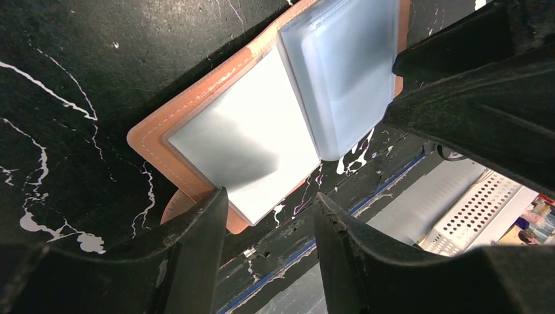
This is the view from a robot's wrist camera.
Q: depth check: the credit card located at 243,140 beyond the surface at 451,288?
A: yes
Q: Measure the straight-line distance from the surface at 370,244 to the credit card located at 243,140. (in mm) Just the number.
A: 77
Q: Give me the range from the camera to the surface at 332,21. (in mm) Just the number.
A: 120
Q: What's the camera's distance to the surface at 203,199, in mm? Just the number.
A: 123
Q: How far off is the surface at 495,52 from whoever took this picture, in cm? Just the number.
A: 14.2
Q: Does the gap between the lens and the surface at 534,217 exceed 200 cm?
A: yes
